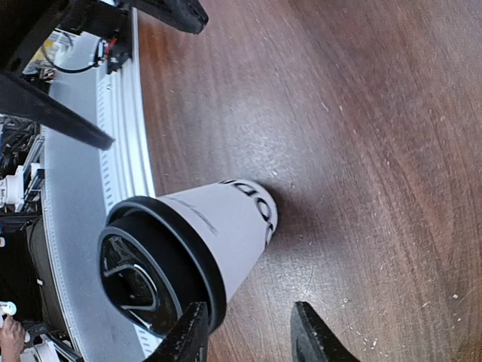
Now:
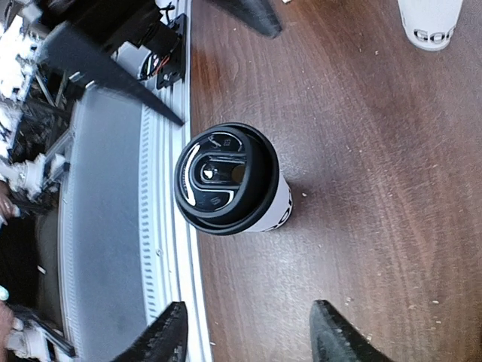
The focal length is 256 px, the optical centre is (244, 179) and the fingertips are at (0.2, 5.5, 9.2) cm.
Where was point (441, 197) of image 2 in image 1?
[455, 160]
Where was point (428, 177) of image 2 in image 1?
[435, 134]
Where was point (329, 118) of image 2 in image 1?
[295, 70]
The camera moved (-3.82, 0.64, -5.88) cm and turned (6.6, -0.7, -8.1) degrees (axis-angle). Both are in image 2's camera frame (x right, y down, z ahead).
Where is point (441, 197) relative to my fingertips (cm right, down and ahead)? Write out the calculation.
In image 1: (455, 160)
Lens distortion: too large to triangulate
Estimated depth: about 19.5 cm
Right of the camera: about 19.0 cm
Down from the camera: about 1.7 cm
Offset = (right, down, depth) - fingertips = (19.0, 1.7, 19.5) - (0.2, 5.5, 9.2) = (18.8, -3.8, 10.3) cm
Between the fingers? no
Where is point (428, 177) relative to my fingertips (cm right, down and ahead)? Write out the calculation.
In image 1: (435, 134)
Lens distortion: too large to triangulate
Estimated depth: about 20.6 cm
Right of the camera: about 18.0 cm
Down from the camera: about -0.1 cm
Offset = (right, down, depth) - fingertips = (18.0, -0.1, 20.6) - (0.2, 5.5, 9.2) = (17.8, -5.6, 11.4) cm
Between the fingers? no
